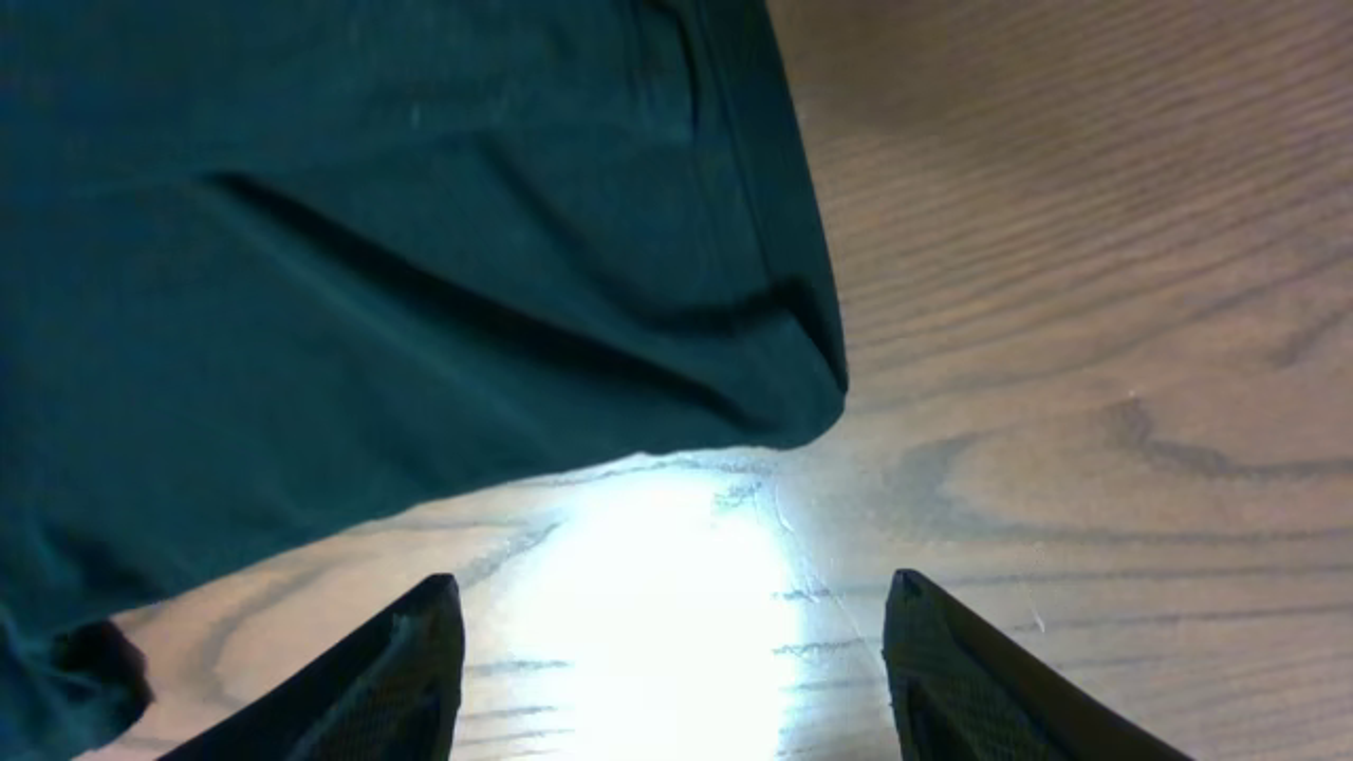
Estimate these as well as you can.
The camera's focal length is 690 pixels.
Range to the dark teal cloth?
28.3 centimeters
